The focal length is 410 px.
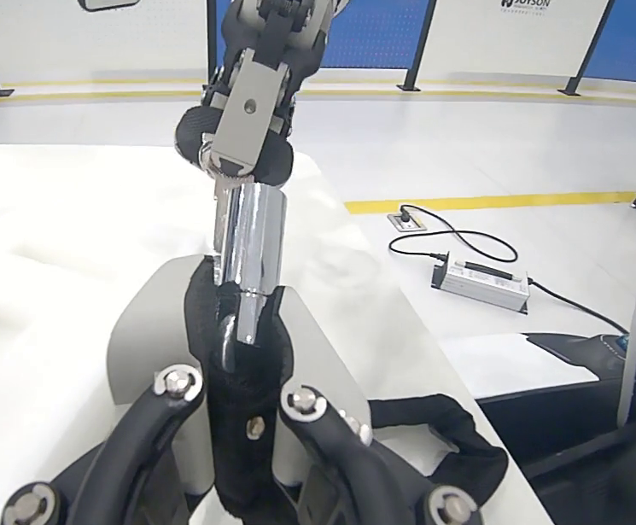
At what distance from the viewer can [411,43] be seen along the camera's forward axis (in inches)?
119.80

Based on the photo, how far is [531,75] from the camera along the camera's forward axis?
3495mm

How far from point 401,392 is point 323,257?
163 millimetres

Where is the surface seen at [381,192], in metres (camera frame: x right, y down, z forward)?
(0.281, -0.316, 1.971)

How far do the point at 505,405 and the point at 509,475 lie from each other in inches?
15.60

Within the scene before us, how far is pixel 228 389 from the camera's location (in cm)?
10.2

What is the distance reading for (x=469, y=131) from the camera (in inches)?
106.44

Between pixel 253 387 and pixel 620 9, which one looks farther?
pixel 620 9

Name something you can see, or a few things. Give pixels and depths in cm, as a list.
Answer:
- black fabric sleeve [234, 386]: 10.2 cm
- chrome cylinder [252, 242]: 11.8 cm

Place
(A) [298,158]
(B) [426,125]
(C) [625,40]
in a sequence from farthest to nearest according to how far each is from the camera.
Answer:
(C) [625,40] > (B) [426,125] > (A) [298,158]

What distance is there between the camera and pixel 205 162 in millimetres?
185

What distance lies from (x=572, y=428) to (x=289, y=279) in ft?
1.745

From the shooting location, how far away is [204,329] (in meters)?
0.108

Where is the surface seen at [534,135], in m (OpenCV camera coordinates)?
(1.305, -0.767, 2.758)

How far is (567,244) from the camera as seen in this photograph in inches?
70.23

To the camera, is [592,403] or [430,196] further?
[430,196]

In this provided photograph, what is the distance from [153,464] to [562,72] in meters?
4.228

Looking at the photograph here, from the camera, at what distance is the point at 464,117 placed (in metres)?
2.895
